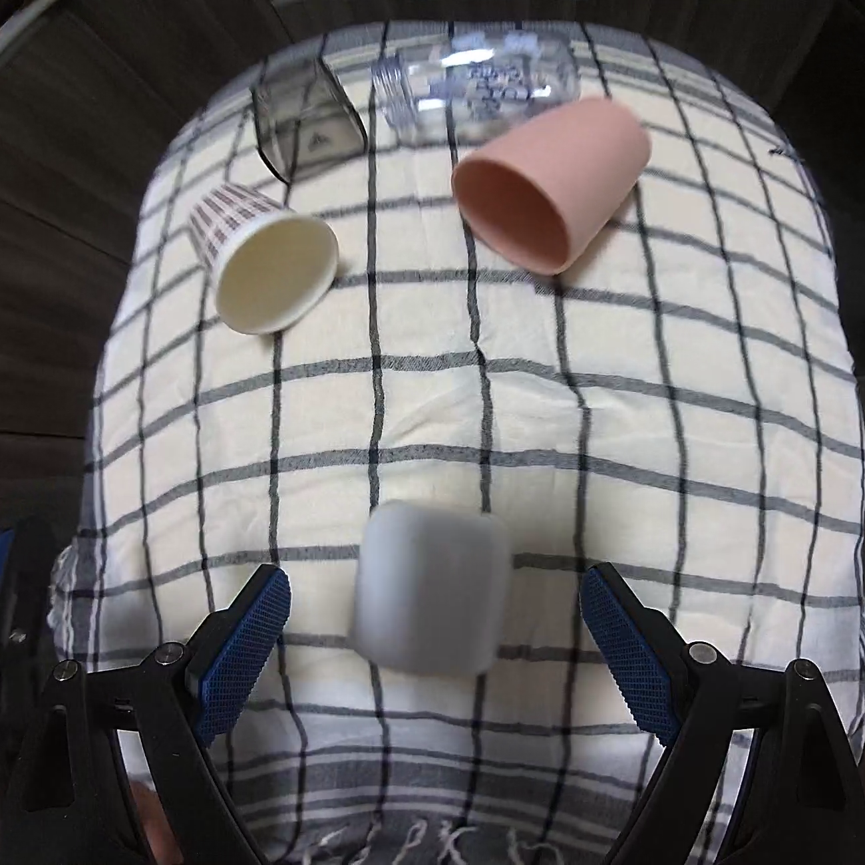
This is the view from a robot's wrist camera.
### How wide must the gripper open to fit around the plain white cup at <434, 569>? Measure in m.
roughly 0.081 m

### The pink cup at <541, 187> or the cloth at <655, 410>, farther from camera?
the cloth

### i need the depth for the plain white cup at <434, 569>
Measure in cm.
roughly 20.8 cm

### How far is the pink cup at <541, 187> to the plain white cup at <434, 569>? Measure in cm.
roughly 18.7 cm

